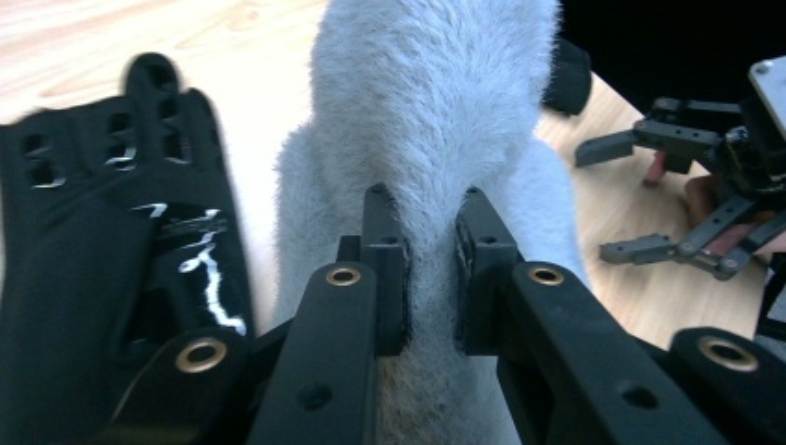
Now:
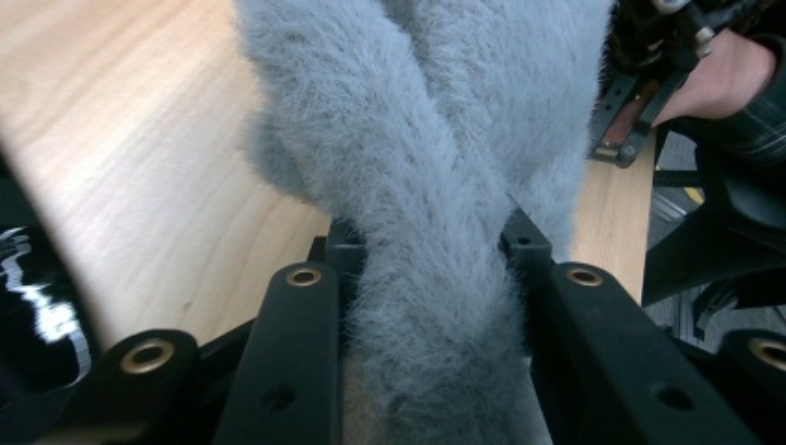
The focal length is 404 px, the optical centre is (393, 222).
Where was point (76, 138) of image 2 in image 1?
[270, 155]
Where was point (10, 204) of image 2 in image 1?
[222, 194]
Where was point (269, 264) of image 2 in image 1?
hidden
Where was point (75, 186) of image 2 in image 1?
[260, 191]
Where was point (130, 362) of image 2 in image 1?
on the gripper
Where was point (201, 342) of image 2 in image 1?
hidden
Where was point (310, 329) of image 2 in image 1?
on the gripper
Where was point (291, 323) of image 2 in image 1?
on the gripper
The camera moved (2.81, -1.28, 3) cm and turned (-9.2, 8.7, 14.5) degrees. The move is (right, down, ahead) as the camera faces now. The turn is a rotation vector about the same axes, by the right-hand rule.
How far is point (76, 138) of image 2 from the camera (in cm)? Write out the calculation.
Same point in image 1: (270, 155)
Lens distortion: small
With the camera's turn undone = (270, 155) rotated by (9.2, -8.7, -14.5) degrees = (171, 125)
Parallax in x = 171 - 76 = 95 px
Pixels from centre = 171 - 393 = -222 px
Depth = (focal length * move right - pixels from centre * move ahead) / parallax = (404 * 2.81 - (-222) * 3) / 95 = (1135.24 - (-666)) / 95 = 1801.24 / 95 = 19.0 cm
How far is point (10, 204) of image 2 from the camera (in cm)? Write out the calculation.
Same point in image 1: (222, 194)
Lens distortion: small
With the camera's turn undone = (222, 194) rotated by (9.2, -8.7, -14.5) degrees = (131, 180)
Parallax in x = 131 - 10 = 121 px
Pixels from centre = 131 - 393 = -262 px
Depth = (focal length * move right - pixels from centre * move ahead) / parallax = (404 * 2.81 - (-262) * 3) / 121 = (1135.24 - (-786)) / 121 = 1921.24 / 121 = 15.9 cm
